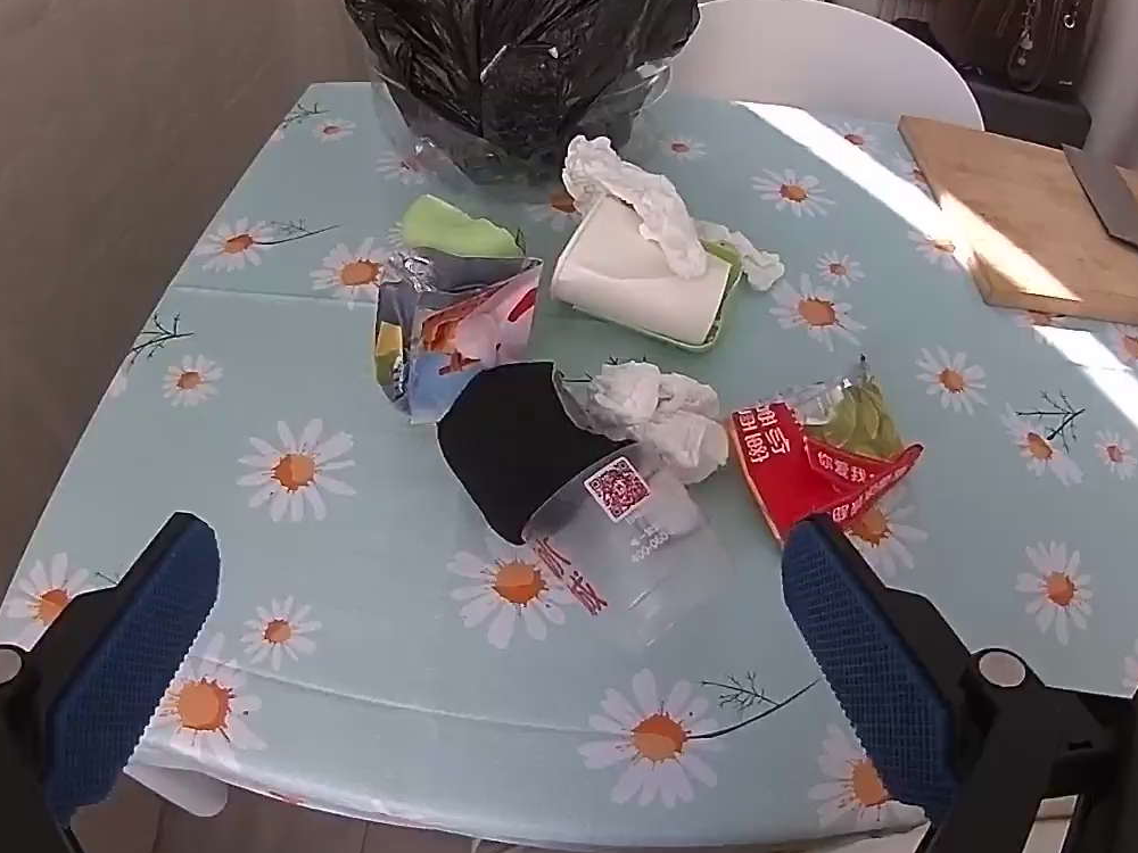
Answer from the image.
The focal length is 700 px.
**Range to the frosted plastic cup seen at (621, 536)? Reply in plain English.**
From the viewpoint of this photo, the frosted plastic cup seen at (621, 536) is 25.8 cm away.

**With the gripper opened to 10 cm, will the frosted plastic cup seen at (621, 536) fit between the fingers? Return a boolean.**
true

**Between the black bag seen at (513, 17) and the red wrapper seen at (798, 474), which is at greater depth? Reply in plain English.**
In terms of distance to the camera, between the black bag seen at (513, 17) and the red wrapper seen at (798, 474) the larger belongs to the black bag.

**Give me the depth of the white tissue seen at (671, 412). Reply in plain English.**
The range from the camera to the white tissue seen at (671, 412) is 33.8 cm.

